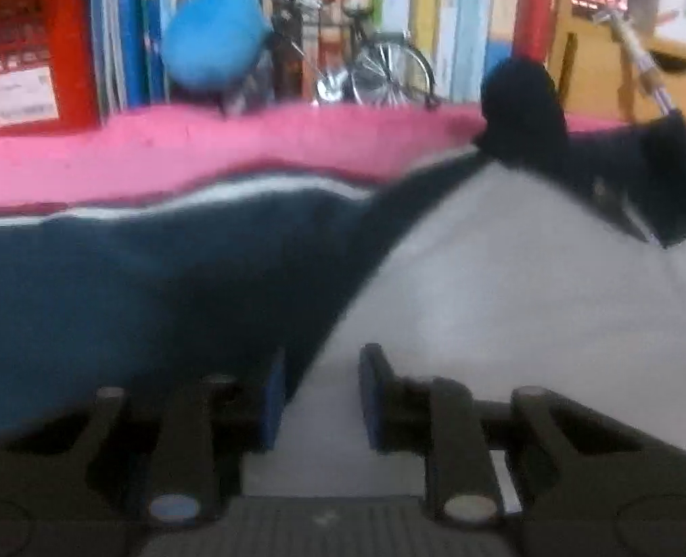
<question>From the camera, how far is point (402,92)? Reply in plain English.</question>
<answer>Along the camera's viewing axis, point (402,92) is 14.4 in out.</answer>
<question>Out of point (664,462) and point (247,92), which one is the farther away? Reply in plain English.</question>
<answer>Seen from the camera, of point (664,462) and point (247,92) the further one is point (247,92).</answer>
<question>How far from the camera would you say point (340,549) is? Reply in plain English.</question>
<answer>Point (340,549) is at a depth of 2.2 in.</answer>
